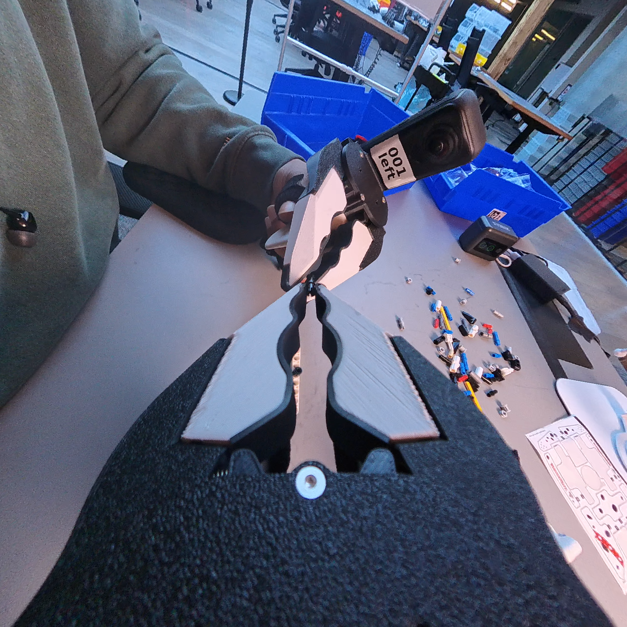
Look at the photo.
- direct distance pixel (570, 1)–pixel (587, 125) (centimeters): 256
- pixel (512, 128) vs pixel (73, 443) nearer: pixel (73, 443)
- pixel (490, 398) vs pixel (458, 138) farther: pixel (490, 398)
